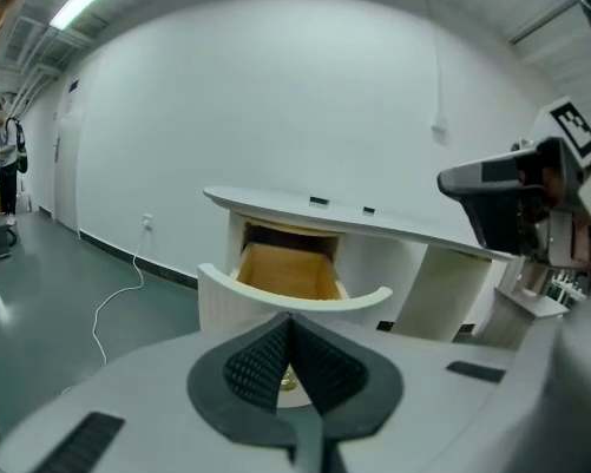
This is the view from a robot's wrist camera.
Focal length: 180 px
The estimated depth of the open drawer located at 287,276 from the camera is 52.8 cm.
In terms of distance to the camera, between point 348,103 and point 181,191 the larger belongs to point 181,191.
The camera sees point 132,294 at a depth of 96.1 cm.
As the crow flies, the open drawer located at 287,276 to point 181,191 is 94.6 cm.
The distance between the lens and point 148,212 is 106.3 cm.
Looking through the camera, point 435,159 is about 82.1 cm away.
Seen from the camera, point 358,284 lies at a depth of 101.2 cm.
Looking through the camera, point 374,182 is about 89.0 cm away.
